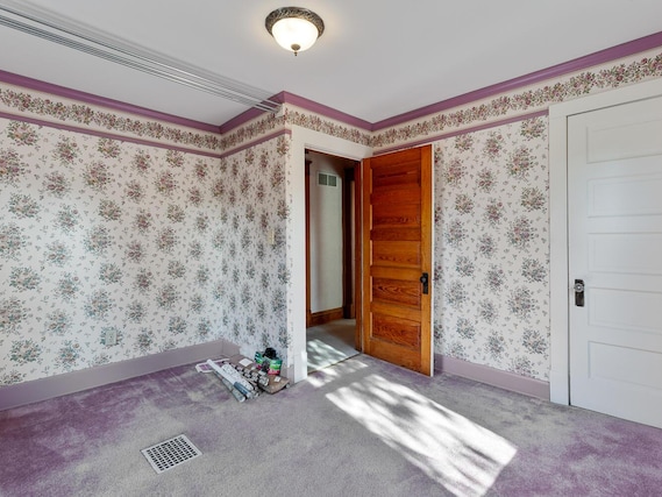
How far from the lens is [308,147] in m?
3.19

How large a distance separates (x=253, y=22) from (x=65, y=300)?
267 cm

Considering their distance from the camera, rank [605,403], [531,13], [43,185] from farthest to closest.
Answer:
1. [43,185]
2. [605,403]
3. [531,13]

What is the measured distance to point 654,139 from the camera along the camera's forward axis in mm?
2106

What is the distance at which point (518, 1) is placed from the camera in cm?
180

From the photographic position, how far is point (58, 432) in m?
2.34

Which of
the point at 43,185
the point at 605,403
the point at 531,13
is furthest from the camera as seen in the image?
the point at 43,185

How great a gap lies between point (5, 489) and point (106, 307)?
1514 millimetres

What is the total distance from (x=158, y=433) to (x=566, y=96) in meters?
3.79

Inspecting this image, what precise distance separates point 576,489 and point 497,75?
2.78 m

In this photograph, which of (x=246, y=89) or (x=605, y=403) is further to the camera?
(x=246, y=89)

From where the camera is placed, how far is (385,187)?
11.1ft

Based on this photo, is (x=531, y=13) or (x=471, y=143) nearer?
(x=531, y=13)

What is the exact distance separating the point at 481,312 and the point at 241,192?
265 centimetres

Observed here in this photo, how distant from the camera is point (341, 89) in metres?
2.89

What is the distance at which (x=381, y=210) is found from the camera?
344 cm

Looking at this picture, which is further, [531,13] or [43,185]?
[43,185]

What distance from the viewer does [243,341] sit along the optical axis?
362 centimetres

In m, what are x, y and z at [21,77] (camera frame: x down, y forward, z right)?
(-1.32, 2.67, -2.38)

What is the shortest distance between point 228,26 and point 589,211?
9.03ft

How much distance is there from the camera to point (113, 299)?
10.3 feet

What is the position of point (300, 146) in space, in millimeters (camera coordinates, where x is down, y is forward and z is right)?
(-945, 3083, -271)

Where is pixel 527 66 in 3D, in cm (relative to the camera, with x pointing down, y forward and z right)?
(-138, 247, 150)
